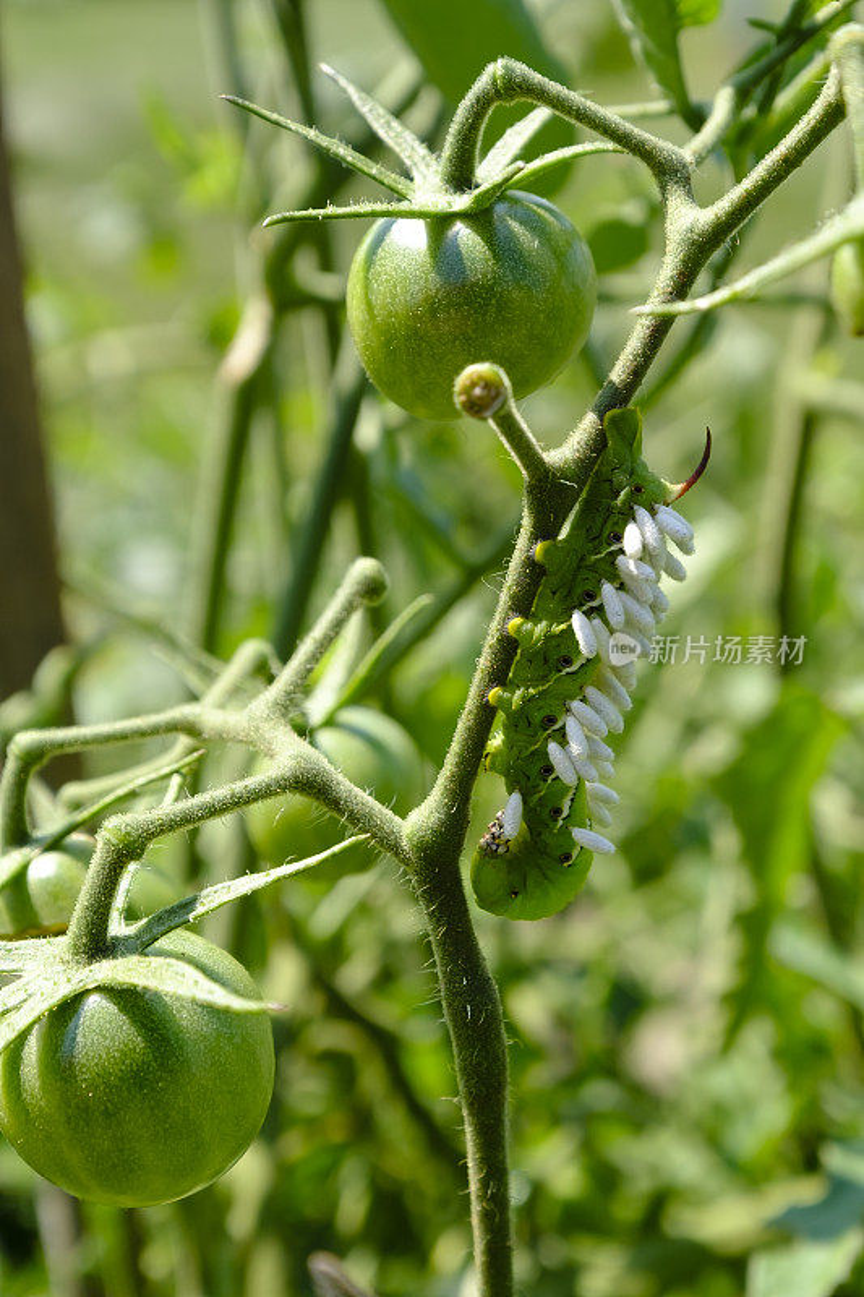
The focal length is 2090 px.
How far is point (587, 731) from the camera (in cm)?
28.6
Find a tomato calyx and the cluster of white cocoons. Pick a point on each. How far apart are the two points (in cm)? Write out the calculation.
Tomato calyx: pixel (417, 162), depth ≈ 28.9 cm
Cluster of white cocoons: pixel (611, 673), depth ≈ 29.3 cm
Gap in the image plane ≈ 7.6 cm
Depth gap = 29.3 − 28.9 = 0.4 cm
Distance = √(gap in the image plane² + depth gap²) = √(7.6² + 0.4²) = 7.6 cm
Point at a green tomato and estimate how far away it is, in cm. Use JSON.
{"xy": [469, 300], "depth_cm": 27.9}
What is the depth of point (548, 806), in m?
0.303
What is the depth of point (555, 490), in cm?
27.0
